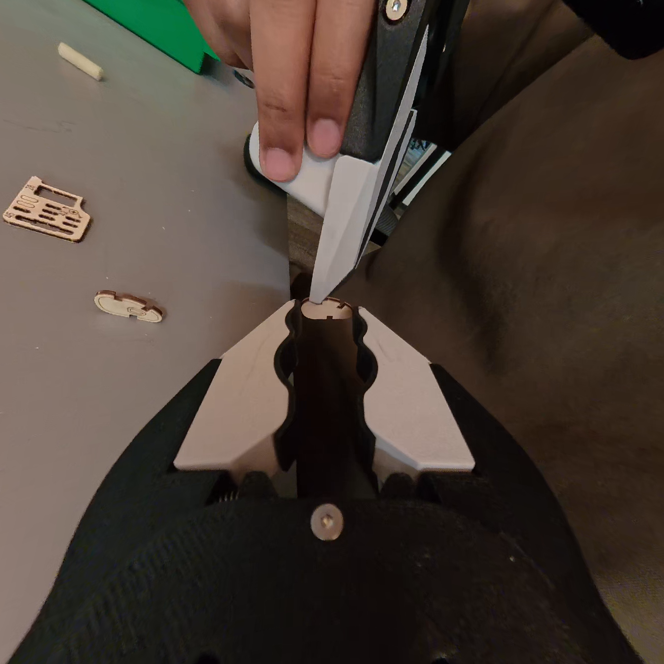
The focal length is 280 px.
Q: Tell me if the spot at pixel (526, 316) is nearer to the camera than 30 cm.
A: Yep
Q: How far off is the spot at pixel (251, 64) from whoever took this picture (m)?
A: 0.123
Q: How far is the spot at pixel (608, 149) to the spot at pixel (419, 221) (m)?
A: 0.123
